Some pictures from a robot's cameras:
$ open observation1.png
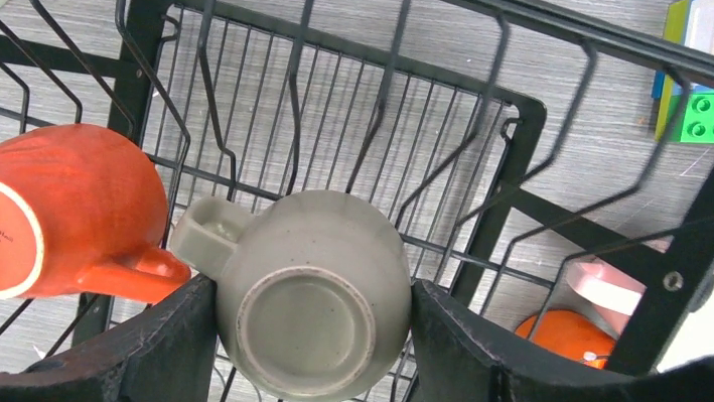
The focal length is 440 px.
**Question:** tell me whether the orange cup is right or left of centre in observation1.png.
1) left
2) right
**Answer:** 1) left

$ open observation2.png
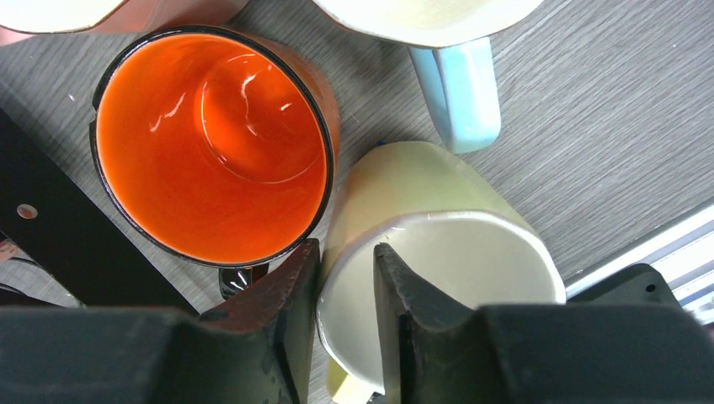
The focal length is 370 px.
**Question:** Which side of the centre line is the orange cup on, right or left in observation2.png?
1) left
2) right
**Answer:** 1) left

